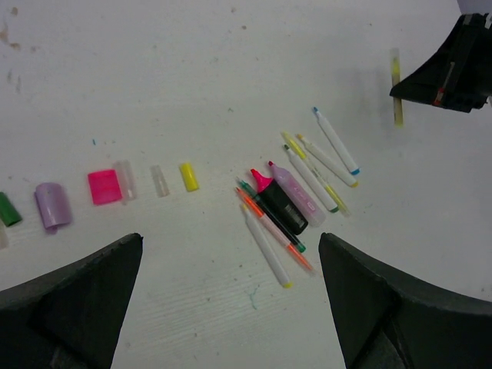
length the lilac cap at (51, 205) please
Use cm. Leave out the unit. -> 4.1
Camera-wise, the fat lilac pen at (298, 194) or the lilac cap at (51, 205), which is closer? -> lilac cap
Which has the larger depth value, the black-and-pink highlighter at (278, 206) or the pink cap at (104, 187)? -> black-and-pink highlighter
